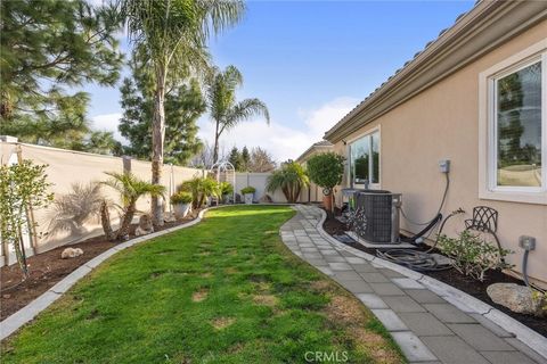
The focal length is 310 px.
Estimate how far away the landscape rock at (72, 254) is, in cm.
482.4
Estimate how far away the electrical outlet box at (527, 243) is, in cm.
322.7
